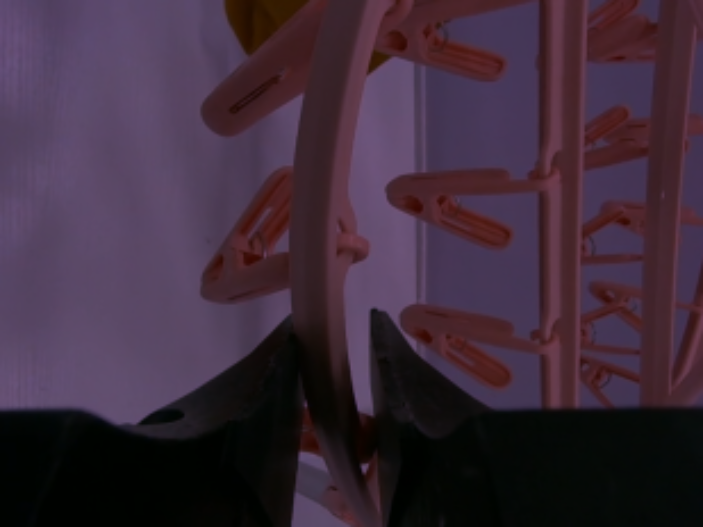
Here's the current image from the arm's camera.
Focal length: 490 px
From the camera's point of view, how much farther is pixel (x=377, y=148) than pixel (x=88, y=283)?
21 cm

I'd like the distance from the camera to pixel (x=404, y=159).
64 cm

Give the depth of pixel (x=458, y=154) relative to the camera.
61 cm

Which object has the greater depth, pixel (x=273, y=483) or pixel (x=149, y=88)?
Pixel (x=149, y=88)

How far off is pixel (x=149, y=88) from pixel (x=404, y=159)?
32 cm

